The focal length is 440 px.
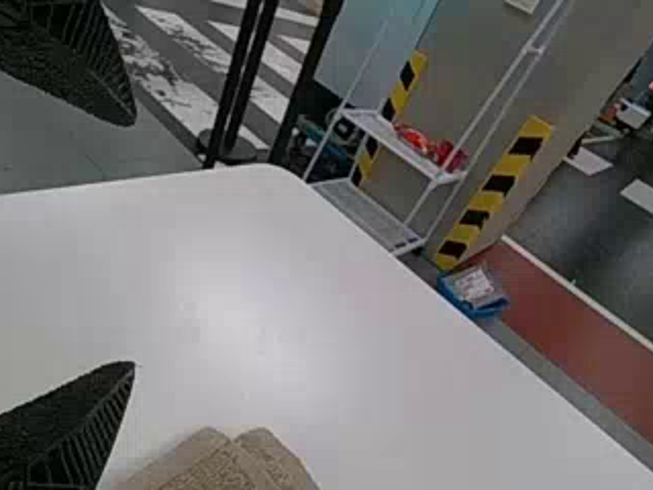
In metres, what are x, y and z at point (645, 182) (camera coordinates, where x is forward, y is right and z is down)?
(7.047, 5.035, -0.984)

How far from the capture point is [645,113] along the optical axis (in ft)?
30.725

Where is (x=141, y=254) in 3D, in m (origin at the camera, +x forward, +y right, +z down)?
(0.323, -0.137, 0.007)

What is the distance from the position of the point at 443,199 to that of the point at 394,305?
69.37 inches

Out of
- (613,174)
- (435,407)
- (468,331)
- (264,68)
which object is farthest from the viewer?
(613,174)

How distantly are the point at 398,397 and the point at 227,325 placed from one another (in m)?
0.131

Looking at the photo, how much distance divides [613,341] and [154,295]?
103.36 inches

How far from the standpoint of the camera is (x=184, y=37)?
3784 millimetres

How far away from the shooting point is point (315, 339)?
12.88 inches

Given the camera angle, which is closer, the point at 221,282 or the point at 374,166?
the point at 221,282

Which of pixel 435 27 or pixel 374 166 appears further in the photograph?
pixel 374 166

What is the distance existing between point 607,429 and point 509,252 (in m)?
1.205

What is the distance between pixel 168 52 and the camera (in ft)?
10.995

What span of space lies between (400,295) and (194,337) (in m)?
0.202

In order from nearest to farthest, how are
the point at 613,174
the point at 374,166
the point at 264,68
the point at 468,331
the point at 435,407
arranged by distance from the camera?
the point at 435,407 → the point at 468,331 → the point at 374,166 → the point at 264,68 → the point at 613,174

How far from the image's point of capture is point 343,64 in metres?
2.289

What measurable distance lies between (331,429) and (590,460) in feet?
0.714

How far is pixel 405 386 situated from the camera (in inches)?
12.85

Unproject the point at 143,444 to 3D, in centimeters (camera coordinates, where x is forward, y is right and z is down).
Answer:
(22.2, -9.3, 10.2)

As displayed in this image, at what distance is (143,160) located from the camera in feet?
6.832

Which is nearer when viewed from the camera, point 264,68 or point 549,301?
point 549,301

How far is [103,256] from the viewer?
0.307 m

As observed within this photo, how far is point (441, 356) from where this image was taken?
37.0 cm
